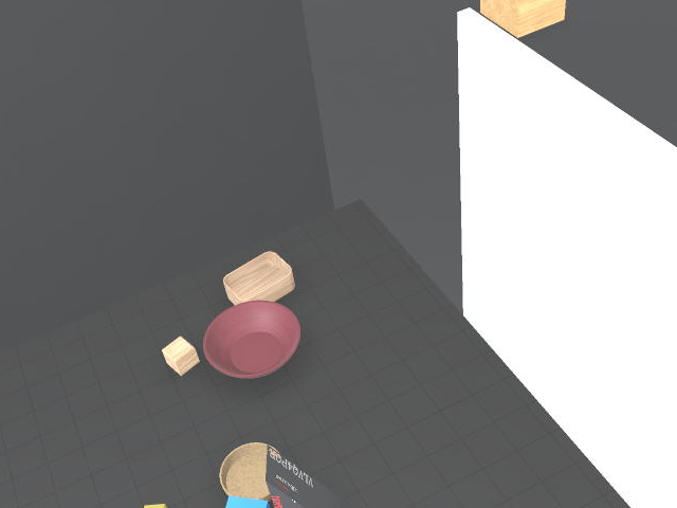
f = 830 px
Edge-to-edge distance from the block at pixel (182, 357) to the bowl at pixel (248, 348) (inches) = 0.5
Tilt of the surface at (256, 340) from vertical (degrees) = 90
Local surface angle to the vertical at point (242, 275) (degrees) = 1
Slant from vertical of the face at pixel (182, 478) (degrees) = 90
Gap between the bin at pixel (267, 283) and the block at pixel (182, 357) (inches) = 3.6
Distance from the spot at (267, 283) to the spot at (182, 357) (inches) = 6.9
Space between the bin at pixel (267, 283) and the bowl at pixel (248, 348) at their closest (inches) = 0.3
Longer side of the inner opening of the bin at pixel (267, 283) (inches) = 3.2
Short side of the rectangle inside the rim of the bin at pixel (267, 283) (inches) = 2.2
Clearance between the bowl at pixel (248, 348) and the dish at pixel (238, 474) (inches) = 3.4
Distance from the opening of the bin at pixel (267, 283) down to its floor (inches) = 1.1
